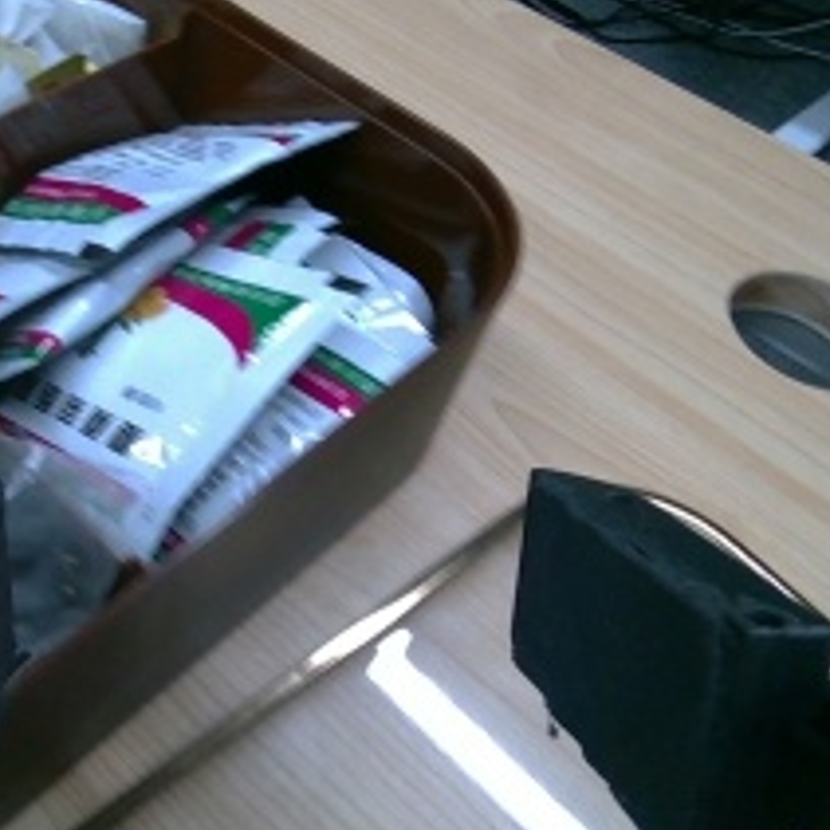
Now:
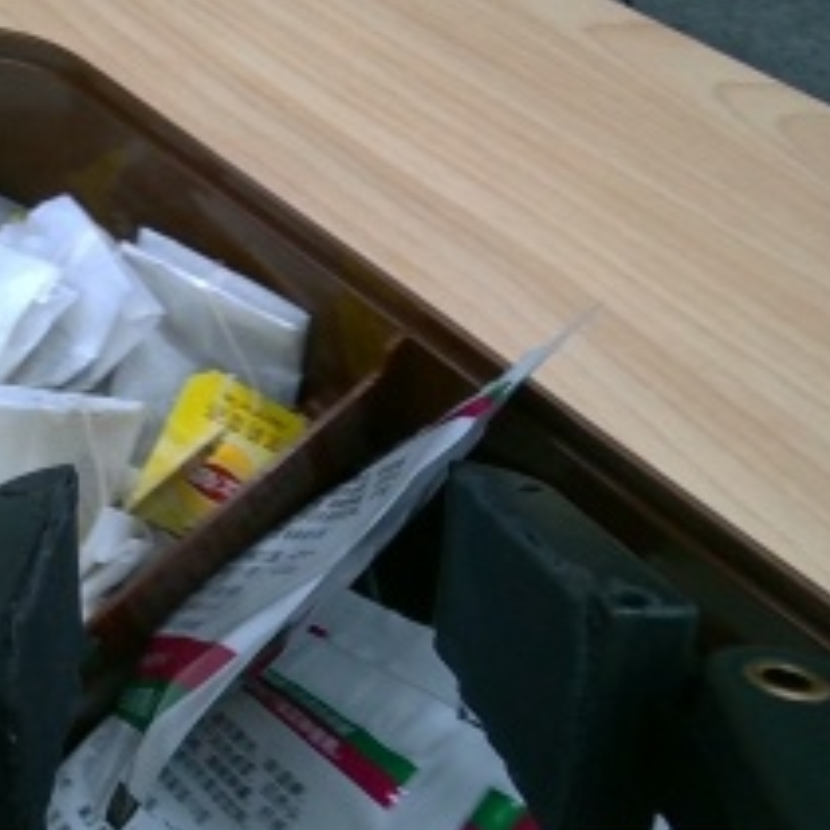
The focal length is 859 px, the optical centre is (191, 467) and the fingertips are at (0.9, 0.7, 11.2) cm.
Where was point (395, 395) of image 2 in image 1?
[193, 58]
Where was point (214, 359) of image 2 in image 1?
[86, 53]
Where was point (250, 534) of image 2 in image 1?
[100, 135]
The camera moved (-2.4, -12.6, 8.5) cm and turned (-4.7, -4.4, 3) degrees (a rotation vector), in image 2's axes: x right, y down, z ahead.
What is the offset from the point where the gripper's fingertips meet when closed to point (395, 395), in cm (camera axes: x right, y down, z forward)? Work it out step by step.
In image 1: (193, 58)
Lens distortion: small
With the camera's turn undone = (193, 58) rotated by (4.7, 4.4, -3) degrees = (236, -34)
Parallax in y = -34 - 395 = -429 px
Pixels from centre = -34 - 467 = -501 px
Depth = (focal length * move down - pixels from centre * move ahead) / parallax = (859 * (-12.6) - (-501) * 8.5) / (-429) = (-10823.4 - (-4258.5)) / (-429) = -6564.9 / (-429) = 15.3 cm
Right of the camera = (x - centre x) * depth / focal length = (395 - 191) * 15.3 / 859 = 3.6 cm
Down from the camera = (y - centre y) * depth / focal length = (395 - 467) * 15.3 / 859 = -1.3 cm
Offset = (right, down, depth) - fingertips = (3.6, -1.3, 15.3) - (0.9, 0.7, 11.2) = (2.7, -2.0, 4.1) cm
Is that point where the fingertips would close? no
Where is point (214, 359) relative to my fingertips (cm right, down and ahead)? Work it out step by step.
In image 1: (86, 53)
Lens distortion: small
With the camera's turn undone = (86, 53) rotated by (4.7, 4.4, -3) degrees = (125, -29)
Parallax in y = -29 - 359 = -388 px
Pixels from centre = -29 - 467 = -496 px
Depth = (focal length * move down - pixels from centre * move ahead) / parallax = (859 * (-12.6) - (-496) * 8.5) / (-388) = (-10823.4 - (-4216)) / (-388) = -6607.4 / (-388) = 17.0 cm
Right of the camera = (x - centre x) * depth / focal length = (214 - 191) * 17.0 / 859 = 0.5 cm
Down from the camera = (y - centre y) * depth / focal length = (359 - 467) * 17.0 / 859 = -2.1 cm
Offset = (right, down, depth) - fingertips = (0.5, -2.1, 17.0) - (0.9, 0.7, 11.2) = (-0.4, -2.8, 5.8) cm
Is that point where the fingertips would close? no
